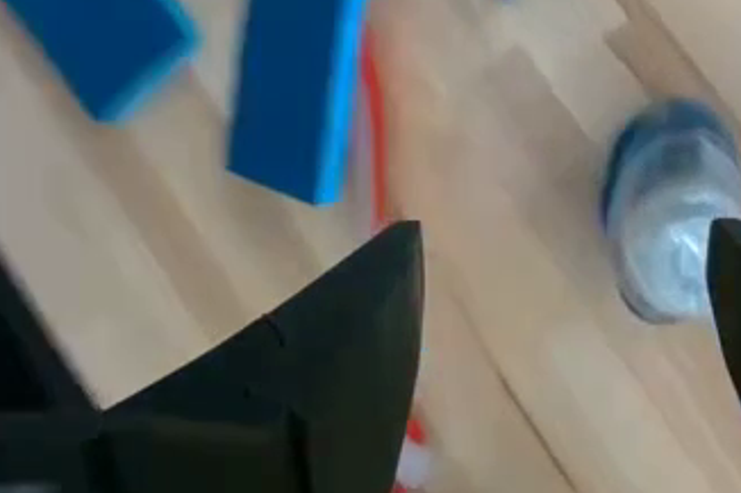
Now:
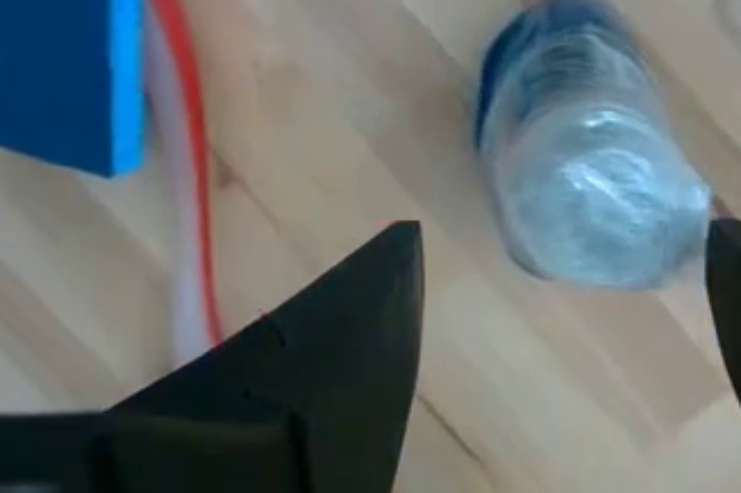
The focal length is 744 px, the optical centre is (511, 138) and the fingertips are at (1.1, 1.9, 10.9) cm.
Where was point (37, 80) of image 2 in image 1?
[271, 126]
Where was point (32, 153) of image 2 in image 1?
[257, 180]
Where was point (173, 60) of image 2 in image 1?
[370, 122]
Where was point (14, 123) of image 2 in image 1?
[247, 156]
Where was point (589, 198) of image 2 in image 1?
[682, 249]
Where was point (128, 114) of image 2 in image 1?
[332, 158]
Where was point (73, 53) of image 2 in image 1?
[302, 109]
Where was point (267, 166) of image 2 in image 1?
[431, 211]
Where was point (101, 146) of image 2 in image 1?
[309, 180]
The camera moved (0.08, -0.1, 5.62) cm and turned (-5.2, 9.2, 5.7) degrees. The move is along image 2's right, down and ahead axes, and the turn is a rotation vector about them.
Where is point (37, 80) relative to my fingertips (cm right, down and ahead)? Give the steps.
In image 1: (271, 126)
Lens distortion: small
Corrected for the turn = (271, 126) rotated by (5.2, -9.2, -5.7) degrees = (126, 87)
Shift in x = 126 - 37 = 89 px
Pixels from centre = 126 - 511 = -385 px
Depth = (focal length · move right - pixels from centre · move ahead) / shift = (744 · 0.08 - (-385) · 5.62) / 89 = (59.52 - (-2163.7)) / 89 = 2223.22 / 89 = 25.0 cm
Right of the camera ≈ -16.2 cm
Down from the camera ≈ -2.0 cm
From the fingertips = (right, down, depth) - fingertips = (-16.2, -2.0, 25.0) - (1.1, 1.9, 10.9) = (-17.3, -3.9, 14.1) cm
Between the fingers? no
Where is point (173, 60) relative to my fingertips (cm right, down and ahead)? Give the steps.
In image 1: (370, 122)
Lens distortion: small
Corrected for the turn = (370, 122) rotated by (5.2, -9.2, -5.7) degrees = (236, 73)
Shift in x = 236 - 173 = 63 px
Pixels from centre = 236 - 511 = -275 px
Depth = (focal length · move right - pixels from centre · move ahead) / shift = (744 · 0.08 - (-275) · 5.62) / 63 = (59.52 - (-1545.5)) / 63 = 1605.02 / 63 = 25.5 cm
Right of the camera = (x - centre x) · depth / focal length = (173 - 511) · 25.5 / 744 = -11.6 cm
Down from the camera = (y - centre y) · depth / focal length = (60 - 138) · 25.5 / 744 = -2.7 cm
From the fingertips = (right, down, depth) - fingertips = (-11.6, -2.7, 25.5) - (1.1, 1.9, 10.9) = (-12.7, -4.6, 14.6) cm
Between the fingers? no
